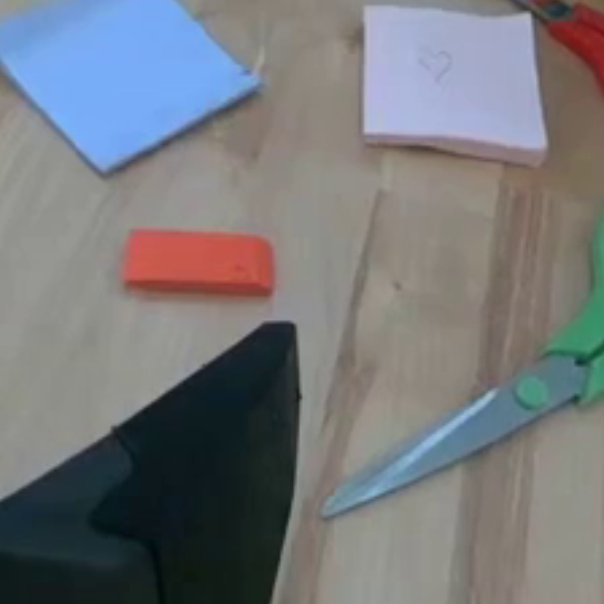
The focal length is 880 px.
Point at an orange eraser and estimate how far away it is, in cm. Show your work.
Position in the image: (219, 262)
Edges: (125, 256), (273, 267)
Span in pixels = √((273 - 125)² + (267 - 256)²) = 148 px
Real span ≈ 4.9 cm
Distance from the camera = focal length × real span / span in pixels = 880 × 4.9 / 148 = 29.1 cm
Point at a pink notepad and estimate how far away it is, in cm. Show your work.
Position in the image: (451, 74)
Edges: (366, 80), (538, 90)
Span in pixels = √((538 - 366)² + (90 - 80)²) = 172 px
Real span ≈ 7.3 cm
Distance from the camera = focal length × real span / span in pixels = 880 × 7.3 / 172 = 37.3 cm
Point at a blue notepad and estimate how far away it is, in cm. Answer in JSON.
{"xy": [111, 57], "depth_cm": 34.2}
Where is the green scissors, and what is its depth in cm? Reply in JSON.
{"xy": [572, 376], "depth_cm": 29.9}
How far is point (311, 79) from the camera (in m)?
0.366
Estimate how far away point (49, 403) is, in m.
0.260
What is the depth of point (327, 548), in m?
0.252
